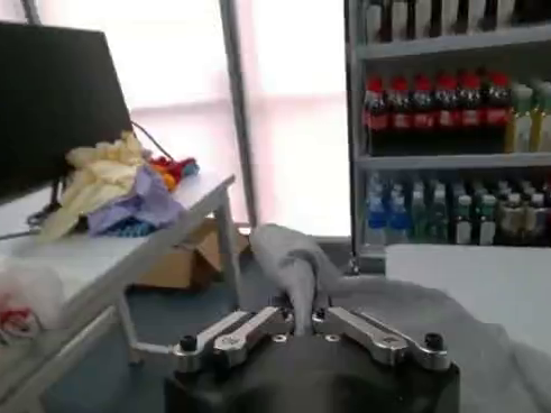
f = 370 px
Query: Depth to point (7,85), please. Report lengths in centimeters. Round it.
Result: It's roughly 72 cm from the lens.
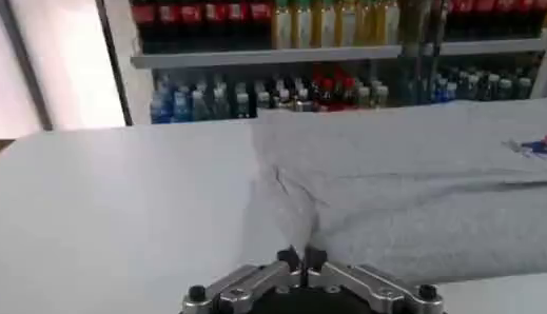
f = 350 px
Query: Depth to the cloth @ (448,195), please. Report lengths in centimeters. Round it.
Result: It's roughly 28 cm from the lens.
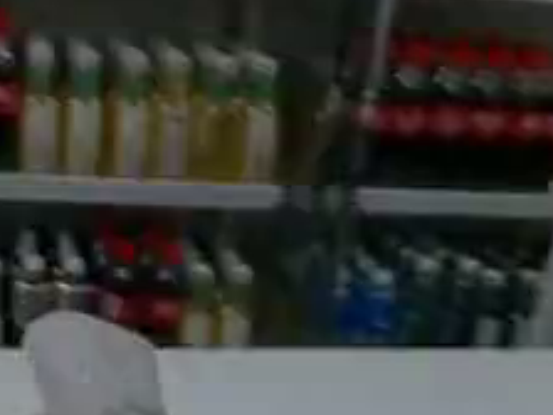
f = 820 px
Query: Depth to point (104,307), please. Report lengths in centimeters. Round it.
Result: It's roughly 134 cm from the lens.
